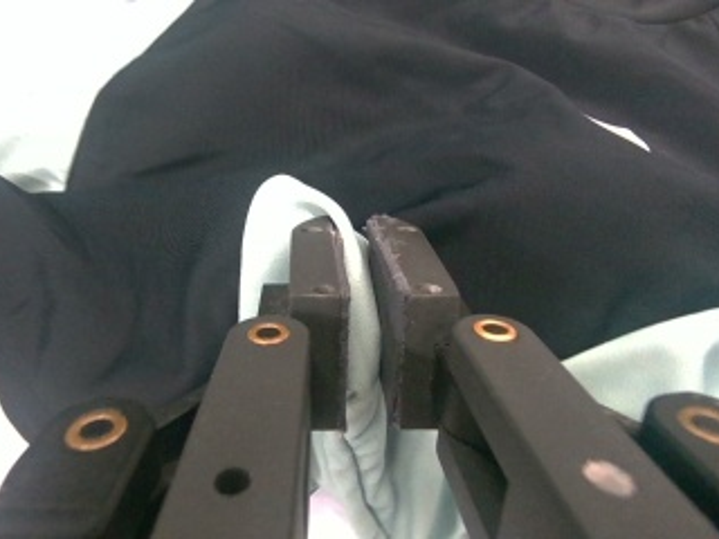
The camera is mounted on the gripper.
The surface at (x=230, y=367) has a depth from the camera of 6.8 cm.
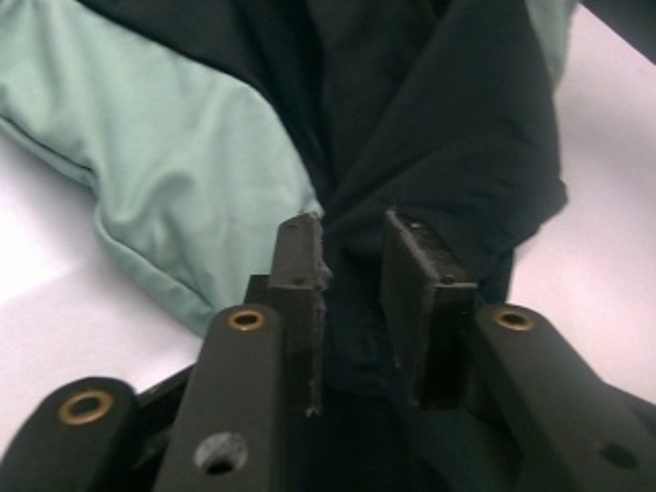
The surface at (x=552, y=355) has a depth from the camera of 6.6 cm.
